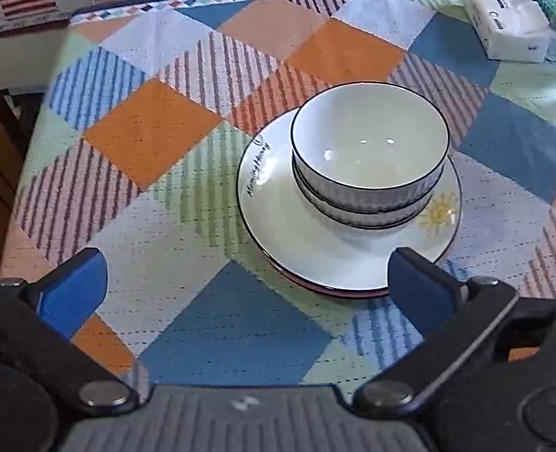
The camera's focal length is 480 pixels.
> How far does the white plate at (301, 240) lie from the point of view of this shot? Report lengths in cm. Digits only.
39.8
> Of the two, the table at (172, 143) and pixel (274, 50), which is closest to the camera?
table at (172, 143)
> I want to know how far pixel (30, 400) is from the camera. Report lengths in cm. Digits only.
5.8
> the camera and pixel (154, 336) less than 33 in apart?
yes
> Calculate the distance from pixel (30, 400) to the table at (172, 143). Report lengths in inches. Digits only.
19.0
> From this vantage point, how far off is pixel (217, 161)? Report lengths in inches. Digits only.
20.0
